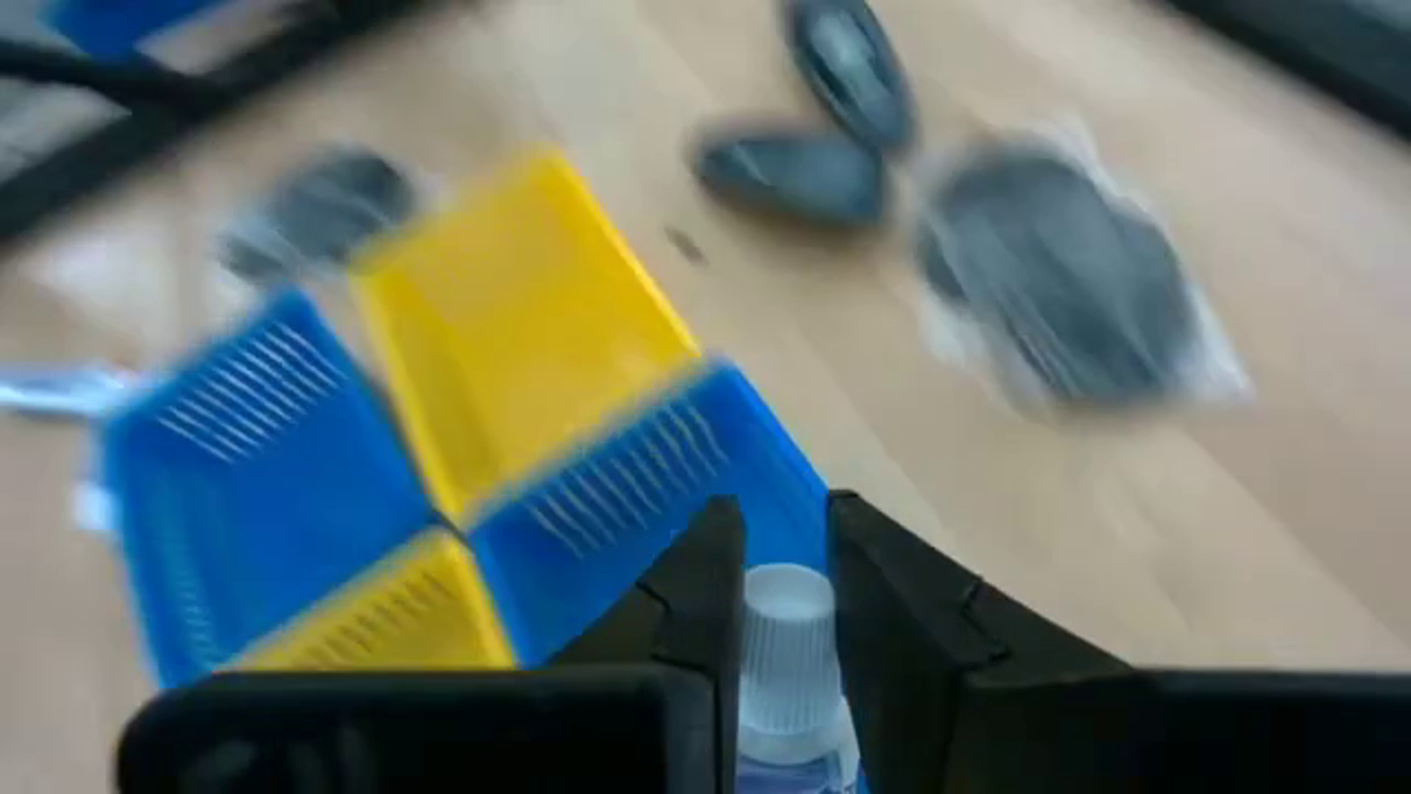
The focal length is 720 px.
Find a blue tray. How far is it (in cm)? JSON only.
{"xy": [256, 464], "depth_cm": 36.8}
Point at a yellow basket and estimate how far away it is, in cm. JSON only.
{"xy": [525, 329], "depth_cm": 37.1}
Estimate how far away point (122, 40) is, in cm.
55.9
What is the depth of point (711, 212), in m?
0.379
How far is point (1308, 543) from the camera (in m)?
0.243
